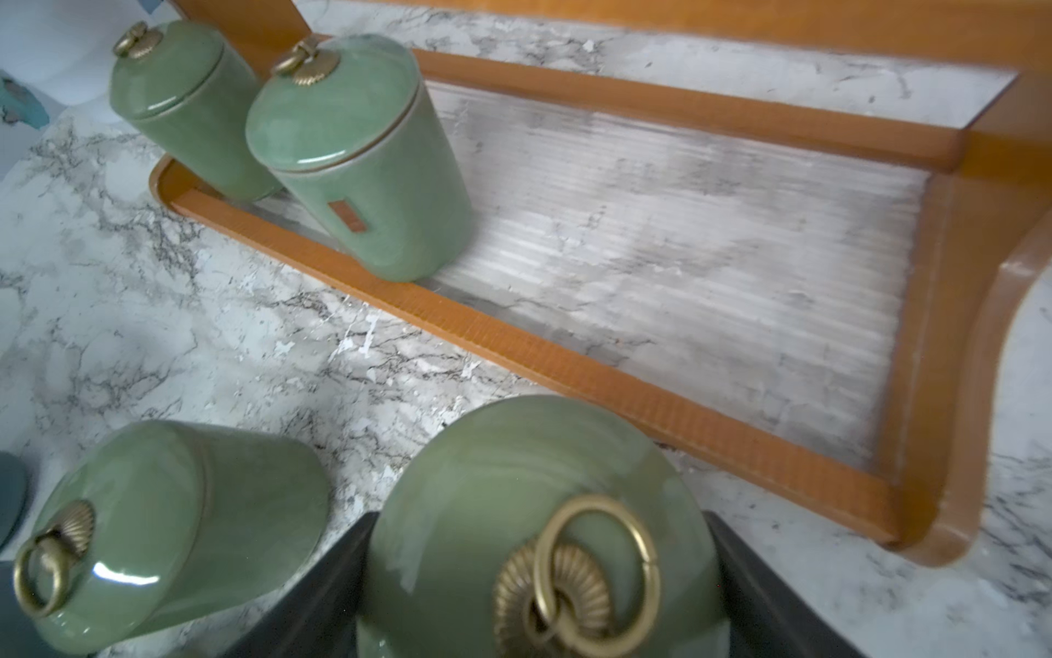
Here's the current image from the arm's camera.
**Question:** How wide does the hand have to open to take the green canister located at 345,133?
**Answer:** 72 mm

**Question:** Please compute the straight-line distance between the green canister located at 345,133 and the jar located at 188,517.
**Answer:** 144 mm

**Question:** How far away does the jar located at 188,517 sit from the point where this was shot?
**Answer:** 132 mm

